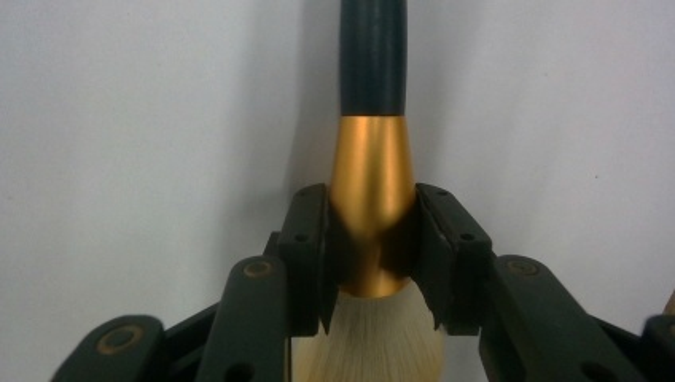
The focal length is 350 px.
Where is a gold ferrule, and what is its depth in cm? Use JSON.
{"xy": [371, 183], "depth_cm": 7.9}
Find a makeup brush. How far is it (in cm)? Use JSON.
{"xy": [381, 346], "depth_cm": 8.8}
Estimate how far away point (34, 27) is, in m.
0.080
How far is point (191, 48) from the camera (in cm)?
8.8
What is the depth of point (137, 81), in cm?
8.7
